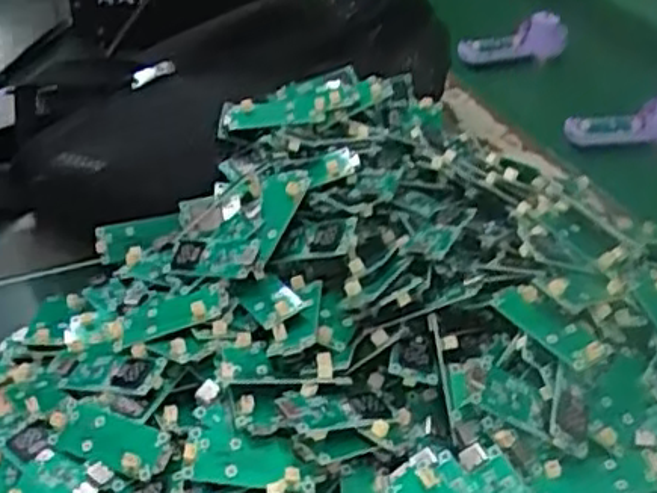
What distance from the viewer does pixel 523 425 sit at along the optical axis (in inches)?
12.70

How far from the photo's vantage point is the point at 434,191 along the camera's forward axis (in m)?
0.427

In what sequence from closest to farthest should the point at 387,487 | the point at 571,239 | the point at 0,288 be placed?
the point at 387,487
the point at 571,239
the point at 0,288

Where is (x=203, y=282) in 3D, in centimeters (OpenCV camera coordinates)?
(-5.4, 1.5, 37.3)

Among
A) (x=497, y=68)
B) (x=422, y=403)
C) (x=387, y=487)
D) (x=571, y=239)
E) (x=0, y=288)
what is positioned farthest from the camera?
(x=497, y=68)

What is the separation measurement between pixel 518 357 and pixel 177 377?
0.440 ft

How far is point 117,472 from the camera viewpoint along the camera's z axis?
1.042 ft

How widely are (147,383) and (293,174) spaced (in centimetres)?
11.6

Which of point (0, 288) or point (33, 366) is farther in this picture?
point (0, 288)

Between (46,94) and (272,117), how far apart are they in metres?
0.149

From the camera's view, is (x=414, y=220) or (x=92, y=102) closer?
(x=414, y=220)

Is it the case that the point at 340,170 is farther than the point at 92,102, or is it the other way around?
the point at 92,102

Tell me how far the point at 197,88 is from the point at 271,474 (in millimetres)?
258

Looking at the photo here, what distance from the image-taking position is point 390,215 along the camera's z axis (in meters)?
0.410

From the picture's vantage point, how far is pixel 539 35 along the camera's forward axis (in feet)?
2.304

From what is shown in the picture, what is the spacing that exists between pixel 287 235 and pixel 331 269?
0.026 metres

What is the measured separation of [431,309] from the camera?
34.5 centimetres

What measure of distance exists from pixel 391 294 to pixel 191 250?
0.324 ft

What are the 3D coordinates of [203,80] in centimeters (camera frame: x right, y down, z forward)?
(-7.2, -9.5, 49.8)

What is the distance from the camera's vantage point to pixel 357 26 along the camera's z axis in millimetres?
560

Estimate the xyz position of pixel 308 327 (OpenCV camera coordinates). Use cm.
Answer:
(-0.8, 3.2, 34.3)

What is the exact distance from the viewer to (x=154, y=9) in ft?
2.011

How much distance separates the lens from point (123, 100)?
18.65 inches
